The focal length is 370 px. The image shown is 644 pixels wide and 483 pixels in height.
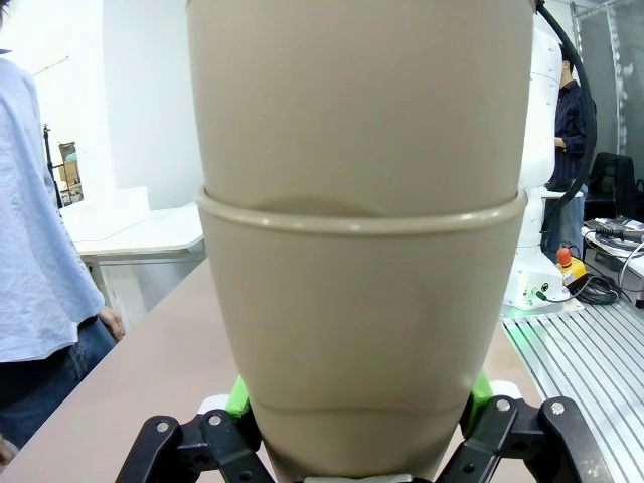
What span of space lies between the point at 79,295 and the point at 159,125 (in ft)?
6.61

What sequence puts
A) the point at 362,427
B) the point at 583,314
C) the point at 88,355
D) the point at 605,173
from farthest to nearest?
the point at 605,173
the point at 583,314
the point at 88,355
the point at 362,427

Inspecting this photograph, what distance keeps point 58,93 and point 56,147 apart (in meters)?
0.46

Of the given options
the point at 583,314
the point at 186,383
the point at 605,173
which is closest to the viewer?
the point at 186,383

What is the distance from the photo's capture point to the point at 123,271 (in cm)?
182.6

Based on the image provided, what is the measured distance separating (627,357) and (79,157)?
2473 mm

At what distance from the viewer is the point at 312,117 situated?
0.05 metres

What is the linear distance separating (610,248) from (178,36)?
3008mm

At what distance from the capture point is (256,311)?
7.1 cm

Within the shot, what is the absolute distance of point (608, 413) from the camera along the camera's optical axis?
16.42 inches

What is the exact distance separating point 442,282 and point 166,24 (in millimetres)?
2942

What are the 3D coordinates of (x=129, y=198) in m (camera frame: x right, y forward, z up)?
(-0.819, 1.385, 0.210)

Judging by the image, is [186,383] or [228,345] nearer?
[186,383]

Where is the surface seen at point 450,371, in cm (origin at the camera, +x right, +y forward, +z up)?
(2.9, 7.6, -2.8)

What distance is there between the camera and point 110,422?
1.137 ft

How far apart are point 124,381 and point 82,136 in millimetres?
1878

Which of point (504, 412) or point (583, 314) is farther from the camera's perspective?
point (583, 314)

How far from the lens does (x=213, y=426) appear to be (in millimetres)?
91

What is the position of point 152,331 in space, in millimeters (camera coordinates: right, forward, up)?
(-284, 553, -139)

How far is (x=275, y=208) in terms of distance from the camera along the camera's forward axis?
0.06 metres

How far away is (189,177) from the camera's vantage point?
8.805 ft

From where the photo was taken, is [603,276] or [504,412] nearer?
[504,412]

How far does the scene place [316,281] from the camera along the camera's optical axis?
0.207 feet
